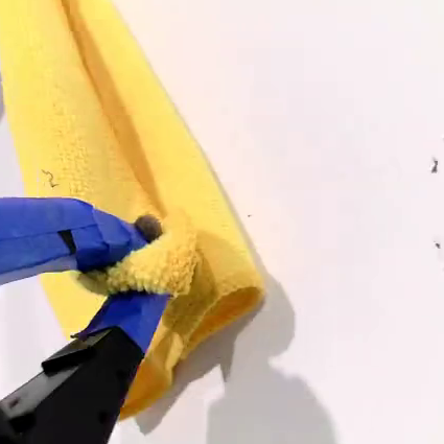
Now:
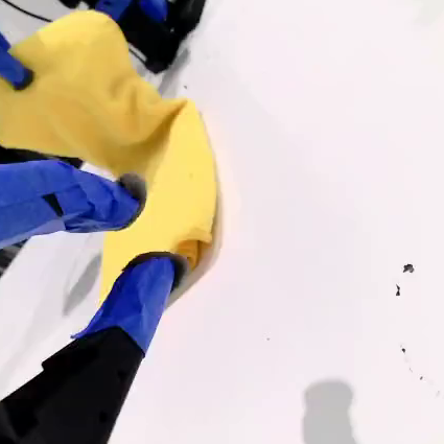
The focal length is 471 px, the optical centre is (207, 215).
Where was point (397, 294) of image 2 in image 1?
[434, 170]
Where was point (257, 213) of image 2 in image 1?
[231, 43]
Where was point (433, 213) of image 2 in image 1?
out of view
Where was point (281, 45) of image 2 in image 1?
out of view
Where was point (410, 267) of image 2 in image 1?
out of view
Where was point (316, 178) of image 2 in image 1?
out of view
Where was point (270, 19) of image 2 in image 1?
out of view
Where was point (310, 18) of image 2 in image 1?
out of view
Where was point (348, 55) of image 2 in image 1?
out of view
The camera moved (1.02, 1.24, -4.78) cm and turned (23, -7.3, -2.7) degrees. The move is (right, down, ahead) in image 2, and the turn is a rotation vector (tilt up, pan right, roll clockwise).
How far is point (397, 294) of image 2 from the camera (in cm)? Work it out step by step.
Match in image 1: (434, 170)
Lens distortion: small
With the camera's turn undone = (434, 170) rotated by (-23, 7.3, 2.7) degrees = (525, 382)
Shift in x = 525 - 397 = 128 px
Pixels from centre = 525 - 207 = 318 px
Depth = (focal length · move right - pixels from centre · move ahead) / shift = (471 · 1.02 - 318 · (-4.78)) / 128 = (480.42 - (-1520.04)) / 128 = 2000.46 / 128 = 15.6 cm
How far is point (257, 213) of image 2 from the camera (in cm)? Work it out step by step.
Match in image 1: (231, 43)
Lens distortion: small
With the camera's turn undone = (231, 43) rotated by (-23, 7.3, 2.7) degrees = (293, 241)
Shift in x = 293 - 257 = 36 px
Pixels from centre = 293 - 207 = 86 px
Depth = (focal length · move right - pixels from centre · move ahead) / shift = (471 · 1.02 - 86 · (-4.78)) / 36 = (480.42 - (-411.08)) / 36 = 891.5 / 36 = 24.8 cm
